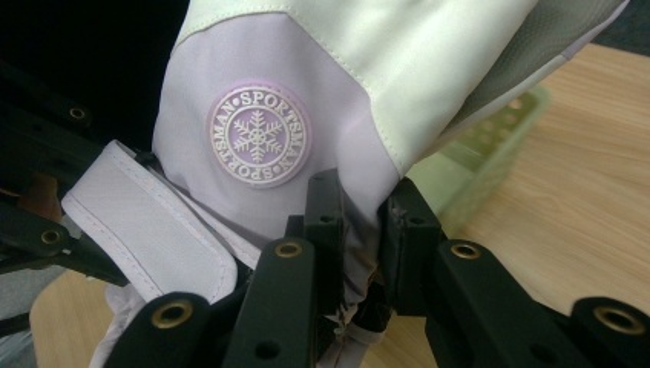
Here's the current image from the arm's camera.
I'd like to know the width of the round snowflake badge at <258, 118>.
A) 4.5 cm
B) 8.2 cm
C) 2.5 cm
C
